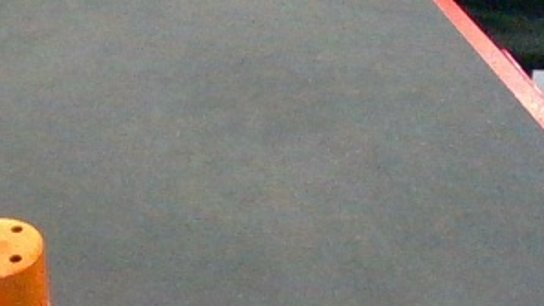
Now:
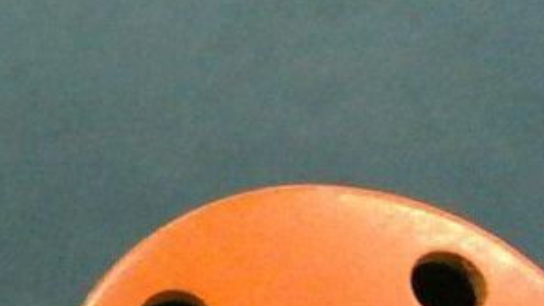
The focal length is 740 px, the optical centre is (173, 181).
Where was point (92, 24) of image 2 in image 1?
[80, 129]
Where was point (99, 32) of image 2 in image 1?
[85, 135]
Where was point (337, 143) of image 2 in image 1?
[255, 228]
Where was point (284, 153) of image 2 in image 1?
[211, 230]
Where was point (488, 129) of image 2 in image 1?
[377, 230]
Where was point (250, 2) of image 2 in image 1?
[210, 126]
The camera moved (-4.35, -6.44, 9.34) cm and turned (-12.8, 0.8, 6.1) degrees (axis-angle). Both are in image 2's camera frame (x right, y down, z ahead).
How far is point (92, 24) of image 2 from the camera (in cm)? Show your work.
Same point in image 1: (80, 129)
Lens distortion: small
Without the rotation = (80, 129) rotated by (12.8, -0.8, -6.1) degrees = (51, -31)
Parallax in y = -31 − 24 = -55 px
Pixels from centre = -31 − 181 = -212 px
Depth = (focal length × move down − pixels from centre × move ahead) / parallax = (740 × (-6.44) − (-212) × 9.34) / (-55) = (-4765.6 − (-1980.08)) / (-55) = -2785.52 / (-55) = 50.6 cm
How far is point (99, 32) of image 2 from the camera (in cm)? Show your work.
Same point in image 1: (85, 135)
Lens distortion: small
Without the rotation = (85, 135) rotated by (12.8, -0.8, -6.1) degrees = (57, -25)
Parallax in y = -25 − 32 = -57 px
Pixels from centre = -25 − 181 = -206 px
Depth = (focal length × move down − pixels from centre × move ahead) / parallax = (740 × (-6.44) − (-206) × 9.34) / (-57) = (-4765.6 − (-1924.04)) / (-57) = -2841.56 / (-57) = 49.9 cm
